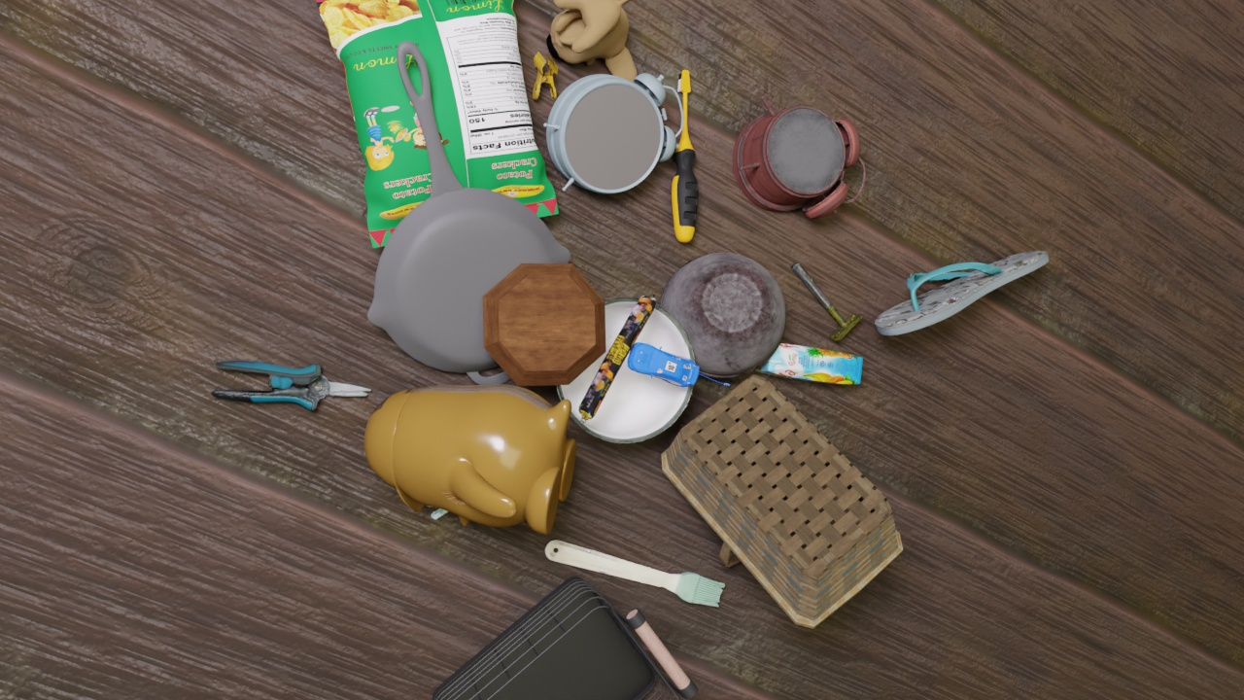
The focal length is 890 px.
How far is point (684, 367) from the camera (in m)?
0.897
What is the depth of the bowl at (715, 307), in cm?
98.4
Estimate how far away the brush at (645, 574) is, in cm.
100.6
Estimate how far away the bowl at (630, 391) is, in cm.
96.5
